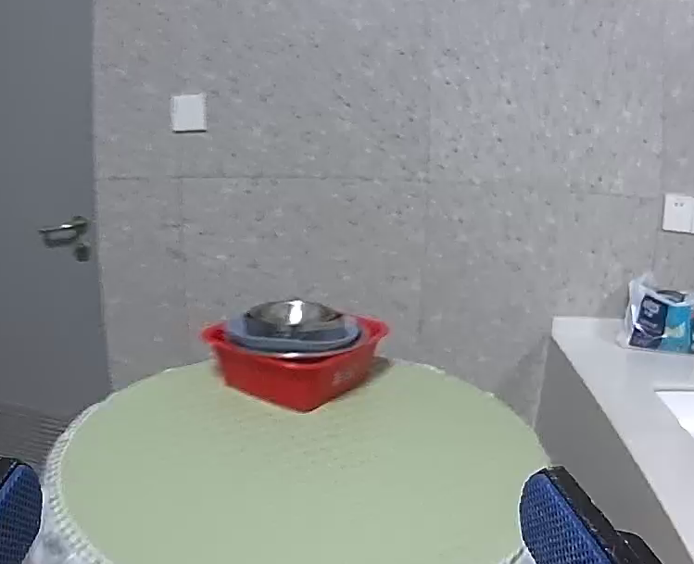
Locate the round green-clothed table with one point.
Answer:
[277,489]

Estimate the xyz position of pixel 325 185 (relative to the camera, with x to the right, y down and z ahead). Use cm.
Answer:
(-5.0, -23.7, 142.7)

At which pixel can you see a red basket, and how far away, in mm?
[296,373], 791 mm

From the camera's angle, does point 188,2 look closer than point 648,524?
No

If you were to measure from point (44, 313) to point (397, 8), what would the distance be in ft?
4.342

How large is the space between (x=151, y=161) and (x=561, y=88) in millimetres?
1067

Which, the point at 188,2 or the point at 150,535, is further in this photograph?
the point at 188,2

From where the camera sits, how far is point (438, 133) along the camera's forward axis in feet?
4.545

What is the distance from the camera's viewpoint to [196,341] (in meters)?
1.551

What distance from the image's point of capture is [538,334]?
1489 millimetres

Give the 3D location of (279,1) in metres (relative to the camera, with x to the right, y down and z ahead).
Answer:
(-0.149, -0.688, 1.304)

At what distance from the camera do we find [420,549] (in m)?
0.514

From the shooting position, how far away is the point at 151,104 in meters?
1.393

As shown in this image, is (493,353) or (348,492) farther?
(493,353)

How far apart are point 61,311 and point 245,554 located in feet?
4.396

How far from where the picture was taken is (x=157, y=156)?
4.690 feet

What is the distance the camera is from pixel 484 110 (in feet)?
4.479

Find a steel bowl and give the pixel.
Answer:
(291, 313)

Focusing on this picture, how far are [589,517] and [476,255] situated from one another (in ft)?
4.545

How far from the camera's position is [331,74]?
1.353 meters
